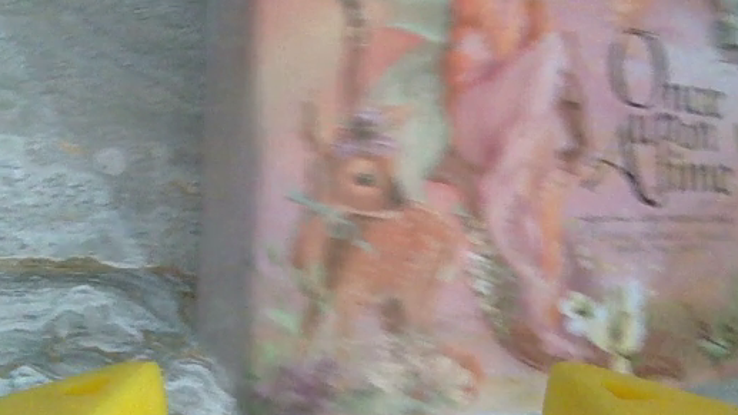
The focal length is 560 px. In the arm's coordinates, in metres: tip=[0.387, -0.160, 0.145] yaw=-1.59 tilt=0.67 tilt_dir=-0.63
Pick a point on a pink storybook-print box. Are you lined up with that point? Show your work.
Pink storybook-print box: at (503, 114)
Spot straight below the gripper: (277, 346)
Offset right in the image: about 0.069 m
Offset up in the image: about 0.061 m
Image right, in the arm's axes = (cos(yaw), sin(yaw)) = (cos(-1.59), sin(-1.59)) = (-0.019, -1.000)
Image up, in the arm's axes = (-sin(yaw), cos(yaw)) = (1.000, -0.019)
Move = offset right * image right + offset up * image up = 0.069 * (-0.019, -1.000) + 0.061 * (1.000, -0.019) = (0.060, -0.070) m
Goal = tip + move = (0.387, -0.160) + (0.060, -0.070) = (0.447, -0.230) m
Distance to move = sqrt(0.060^2 + (-0.070)^2) = 0.092 m
Lined up (within 0.02 m)? 0.092 >= 0.02, so no
